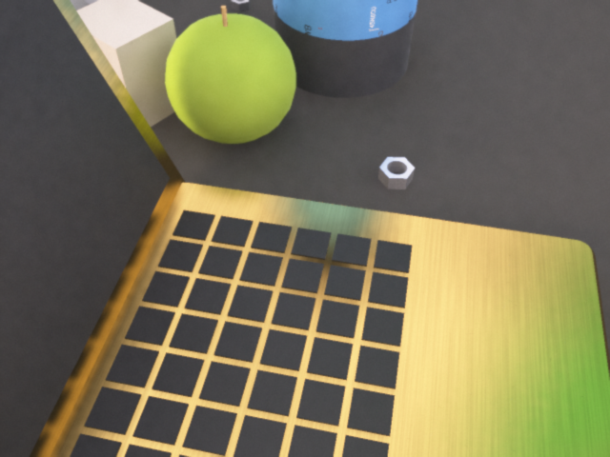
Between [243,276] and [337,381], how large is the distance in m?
0.06

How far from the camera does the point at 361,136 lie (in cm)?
35.1

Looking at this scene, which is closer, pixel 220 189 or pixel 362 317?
pixel 362 317

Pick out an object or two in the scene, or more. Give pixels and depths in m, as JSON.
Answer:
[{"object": "nut", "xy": [398, 168], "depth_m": 0.328}]

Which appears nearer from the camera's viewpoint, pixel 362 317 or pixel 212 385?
pixel 212 385

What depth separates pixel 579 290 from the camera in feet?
0.87

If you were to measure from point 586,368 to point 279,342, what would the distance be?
12.2 centimetres

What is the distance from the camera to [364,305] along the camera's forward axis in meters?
0.26

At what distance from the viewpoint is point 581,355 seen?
0.24 metres

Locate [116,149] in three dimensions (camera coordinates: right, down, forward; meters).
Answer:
(-0.082, -0.034, 0.263)

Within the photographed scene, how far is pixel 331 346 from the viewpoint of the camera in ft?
0.80

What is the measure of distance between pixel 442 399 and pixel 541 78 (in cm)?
24.6

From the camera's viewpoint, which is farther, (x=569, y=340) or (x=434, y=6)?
(x=434, y=6)

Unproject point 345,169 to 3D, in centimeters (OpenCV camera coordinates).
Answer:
(2.2, -3.2, 33.2)

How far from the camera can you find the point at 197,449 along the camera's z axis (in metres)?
0.22

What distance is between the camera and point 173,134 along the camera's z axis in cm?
35.2

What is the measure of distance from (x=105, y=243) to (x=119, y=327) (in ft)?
0.12

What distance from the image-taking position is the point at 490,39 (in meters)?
0.42
